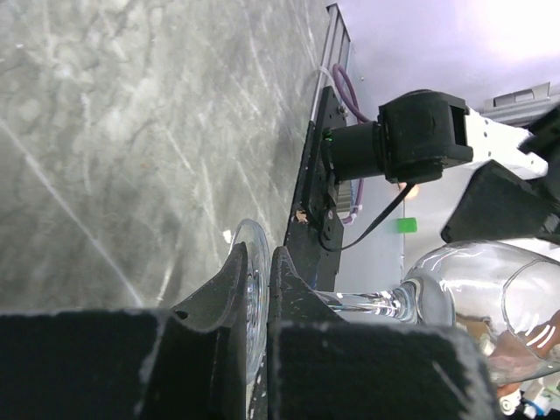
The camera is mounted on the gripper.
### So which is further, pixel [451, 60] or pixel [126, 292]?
pixel [451, 60]

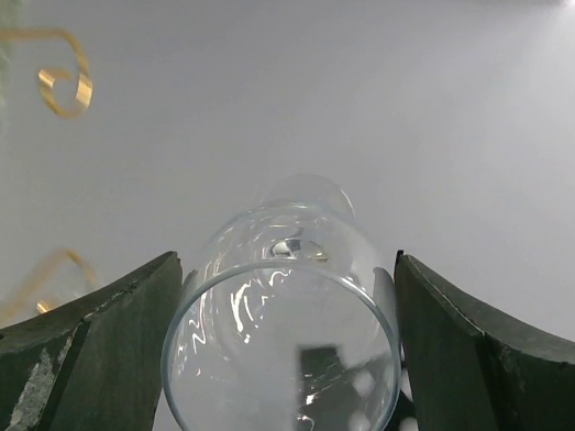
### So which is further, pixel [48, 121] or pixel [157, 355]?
pixel [48, 121]

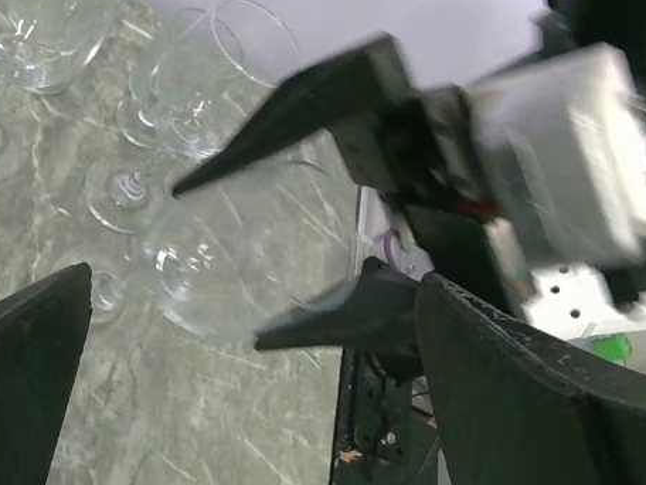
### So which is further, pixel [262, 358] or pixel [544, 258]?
pixel [262, 358]

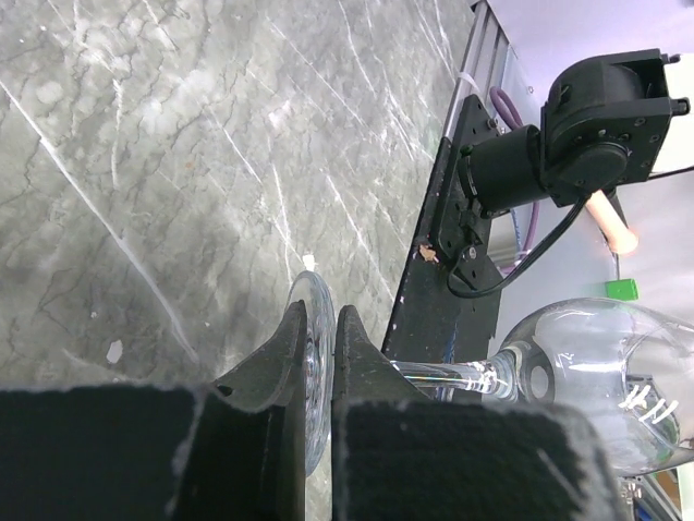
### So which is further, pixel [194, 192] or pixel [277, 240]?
pixel [277, 240]

